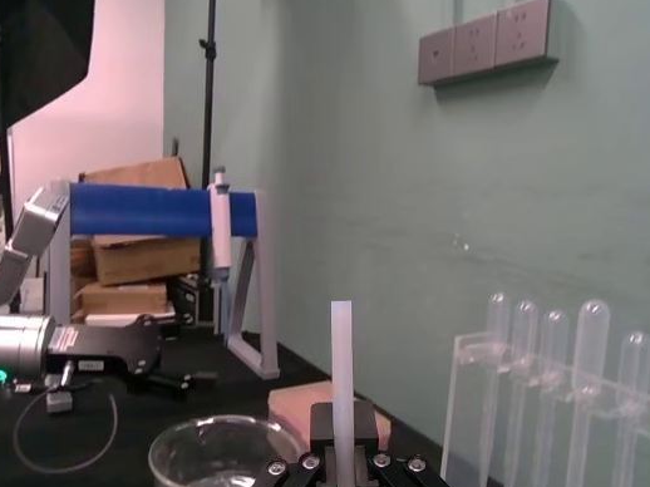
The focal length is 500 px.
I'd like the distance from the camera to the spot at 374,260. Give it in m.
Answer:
1.121
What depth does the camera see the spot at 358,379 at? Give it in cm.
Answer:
118.6
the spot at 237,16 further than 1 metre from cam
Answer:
Yes.
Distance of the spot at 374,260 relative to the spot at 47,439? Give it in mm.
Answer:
747
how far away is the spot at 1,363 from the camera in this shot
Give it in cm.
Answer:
40.7
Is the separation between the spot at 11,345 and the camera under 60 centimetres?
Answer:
Yes.
